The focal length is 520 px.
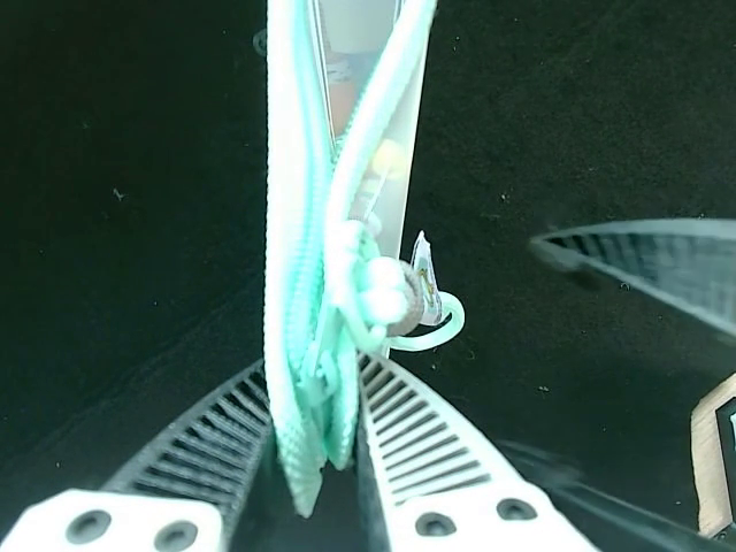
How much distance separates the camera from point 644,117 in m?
0.291

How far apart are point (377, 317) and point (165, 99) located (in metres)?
0.299

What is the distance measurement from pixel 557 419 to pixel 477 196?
13.0 cm

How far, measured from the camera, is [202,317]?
32.0 cm

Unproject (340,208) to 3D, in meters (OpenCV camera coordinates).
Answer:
(-0.005, -0.012, 0.101)

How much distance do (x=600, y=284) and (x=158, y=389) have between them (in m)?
0.266

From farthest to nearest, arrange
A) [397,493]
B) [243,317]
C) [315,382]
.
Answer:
[243,317], [315,382], [397,493]

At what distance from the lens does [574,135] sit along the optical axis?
0.971ft

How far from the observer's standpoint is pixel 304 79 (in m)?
0.106

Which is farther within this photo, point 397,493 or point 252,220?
point 252,220

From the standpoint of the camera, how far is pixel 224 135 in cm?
33.1

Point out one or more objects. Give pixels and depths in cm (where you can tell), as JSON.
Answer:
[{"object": "mint pull cord", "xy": [386, 293]}, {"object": "pouch", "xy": [293, 207], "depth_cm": 10.3}, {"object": "small white tag", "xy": [423, 277]}]

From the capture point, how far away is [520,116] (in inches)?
11.89

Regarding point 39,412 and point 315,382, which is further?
point 39,412

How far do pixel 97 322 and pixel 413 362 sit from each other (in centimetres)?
20.1

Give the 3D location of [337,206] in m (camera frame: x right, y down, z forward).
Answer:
(-0.006, -0.013, 0.101)

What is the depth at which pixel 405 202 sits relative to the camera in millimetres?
306

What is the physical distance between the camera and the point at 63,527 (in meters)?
0.067
